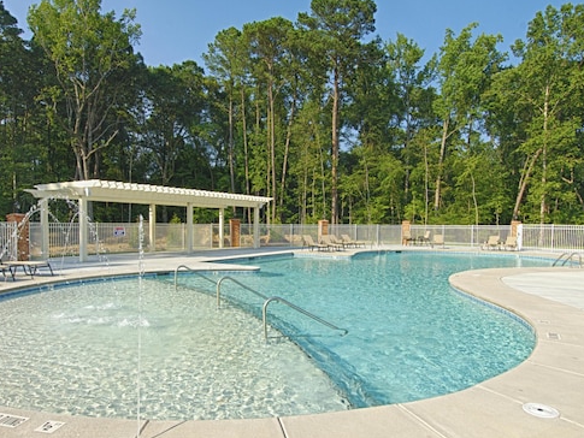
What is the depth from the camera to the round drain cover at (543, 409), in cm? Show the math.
Edges: (522, 405), (559, 416)
True size across the line of sight ~ 28.0 cm
Size in the image = sqrt((559 - 522)**2 + (416 - 405)**2) = 39 px
Focal length ~ 400 px
Distance from the camera = focal length * true size / size in the image = 400 * 28.0 / 39 = 287.2 cm
